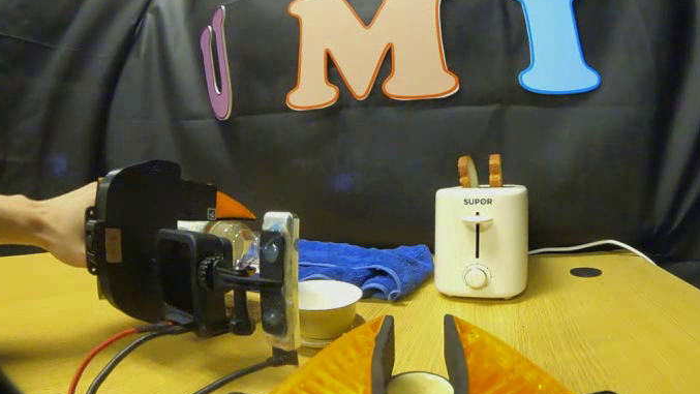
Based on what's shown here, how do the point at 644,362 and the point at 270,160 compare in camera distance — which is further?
the point at 270,160

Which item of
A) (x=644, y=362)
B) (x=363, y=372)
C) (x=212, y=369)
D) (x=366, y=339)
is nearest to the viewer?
(x=363, y=372)

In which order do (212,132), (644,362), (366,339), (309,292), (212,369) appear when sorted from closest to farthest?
(366,339)
(644,362)
(212,369)
(309,292)
(212,132)

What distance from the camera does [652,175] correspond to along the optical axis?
42.1cm

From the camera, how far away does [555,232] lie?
1.766 ft

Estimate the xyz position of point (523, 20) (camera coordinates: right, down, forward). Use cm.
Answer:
(32.2, -39.7, 49.2)

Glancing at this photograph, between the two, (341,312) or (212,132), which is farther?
(212,132)

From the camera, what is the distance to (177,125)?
91.6 cm

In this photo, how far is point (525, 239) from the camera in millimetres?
368

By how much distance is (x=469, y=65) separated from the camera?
0.552 metres

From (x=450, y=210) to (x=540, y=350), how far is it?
0.225m

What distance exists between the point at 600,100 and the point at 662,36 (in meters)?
0.244

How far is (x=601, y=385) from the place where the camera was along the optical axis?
0.159 meters

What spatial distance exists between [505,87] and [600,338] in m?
0.506

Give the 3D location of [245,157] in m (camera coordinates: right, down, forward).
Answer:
(-0.267, -0.106, 0.801)

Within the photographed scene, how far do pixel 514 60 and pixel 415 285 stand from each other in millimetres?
493

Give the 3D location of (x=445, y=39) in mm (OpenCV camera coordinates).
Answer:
(174, -353, 562)

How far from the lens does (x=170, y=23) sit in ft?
3.041

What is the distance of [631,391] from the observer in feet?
0.443

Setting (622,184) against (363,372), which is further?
(622,184)

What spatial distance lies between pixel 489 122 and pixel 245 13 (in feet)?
2.358

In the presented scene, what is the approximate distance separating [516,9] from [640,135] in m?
0.379

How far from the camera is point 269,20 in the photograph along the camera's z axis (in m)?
0.712
